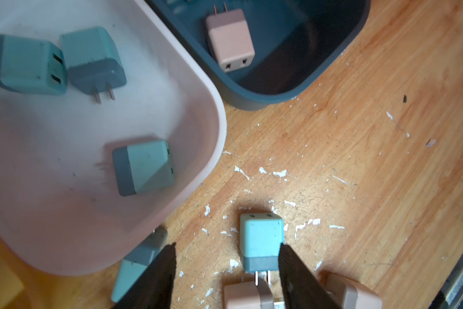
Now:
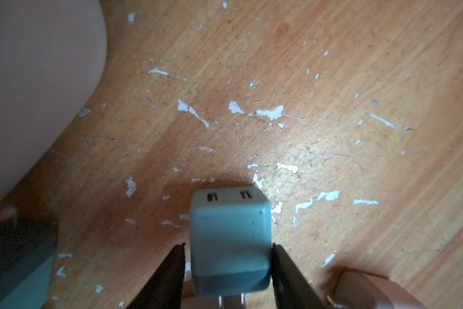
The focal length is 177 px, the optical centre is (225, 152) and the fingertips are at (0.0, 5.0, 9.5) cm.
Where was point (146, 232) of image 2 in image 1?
[212, 238]
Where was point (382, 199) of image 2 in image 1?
[346, 225]
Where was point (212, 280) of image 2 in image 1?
[253, 259]
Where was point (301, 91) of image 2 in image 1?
[295, 163]
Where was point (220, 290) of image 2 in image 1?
[258, 266]
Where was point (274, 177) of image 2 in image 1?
[283, 208]
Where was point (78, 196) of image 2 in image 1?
[180, 213]
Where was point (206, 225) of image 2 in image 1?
[251, 228]
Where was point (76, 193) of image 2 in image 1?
[179, 212]
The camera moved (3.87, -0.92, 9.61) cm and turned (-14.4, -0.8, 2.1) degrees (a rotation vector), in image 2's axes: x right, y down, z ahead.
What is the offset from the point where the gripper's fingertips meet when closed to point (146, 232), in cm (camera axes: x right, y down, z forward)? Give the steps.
Same point in image 1: (212, 238)
Lens distortion: small
With the camera's turn undone = (212, 238) rotated by (14.4, 0.8, -2.1) degrees = (218, 188)
Disparity in x = 218 − 146 = 72 px
Pixels from centre = 218 − 225 = -7 px
Depth = (focal length × move right − pixels from centre × move ahead) / disparity = (177 × 3.87 − (-7) × 9.61) / 72 = (684.99 − (-67.27)) / 72 = 752.26 / 72 = 10.4 cm
Right of the camera ≈ -4.6 cm
Down from the camera ≈ 4.4 cm
Offset = (right, down, depth) − fingertips = (-4.6, 4.4, 10.4) − (0.0, 5.0, 9.5) = (-4.6, -0.6, 0.9) cm
If I closed now, would that point be between the fingertips? maybe
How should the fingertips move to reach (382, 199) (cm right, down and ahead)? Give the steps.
Same point in image 1: (346, 225)
Lens distortion: small
With the camera's turn undone = (346, 225) rotated by (14.4, 0.8, -2.1) degrees = (343, 173)
Disparity in x = 343 − 382 = -39 px
Pixels from centre = 343 − 225 = 118 px
Depth = (focal length × move right − pixels from centre × move ahead) / disparity = (177 × 3.87 − 118 × 9.61) / (-39) = (684.99 − 1133.98) / (-39) = -448.99 / (-39) = 11.5 cm
Right of the camera ≈ 10.2 cm
Down from the camera ≈ 2.8 cm
Offset = (right, down, depth) − fingertips = (10.2, 2.8, 11.5) − (0.0, 5.0, 9.5) = (10.2, -2.2, 2.0) cm
If I closed now, would that point be between the fingertips? no
